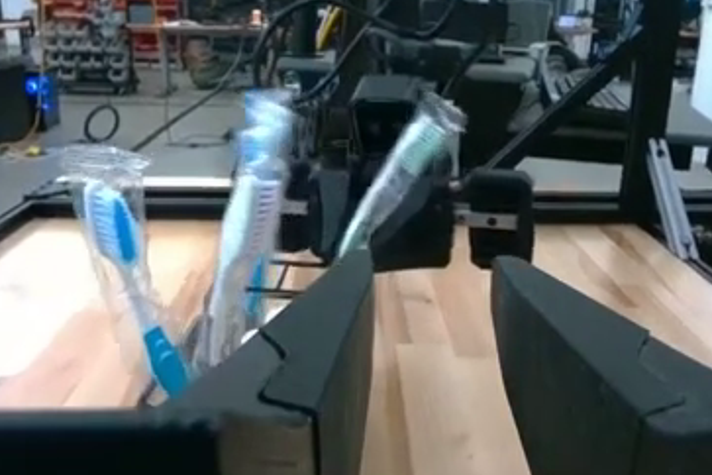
[request] Say whether the toothbrush at (110,220) is less than 4 inches from the pincer tips. (Y/N)
[reply] N.
